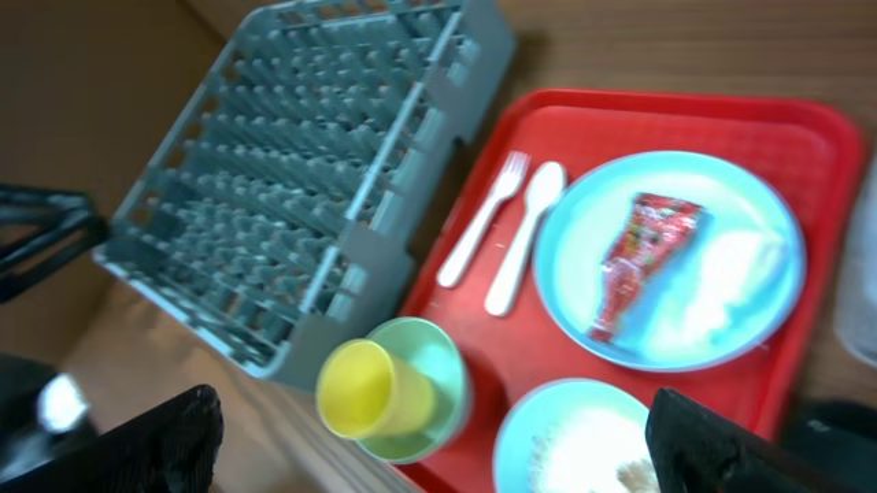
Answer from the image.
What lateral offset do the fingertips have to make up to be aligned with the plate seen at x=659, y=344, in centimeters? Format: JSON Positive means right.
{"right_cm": 16.8}

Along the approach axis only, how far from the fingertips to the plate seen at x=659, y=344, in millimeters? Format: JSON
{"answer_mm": 200}

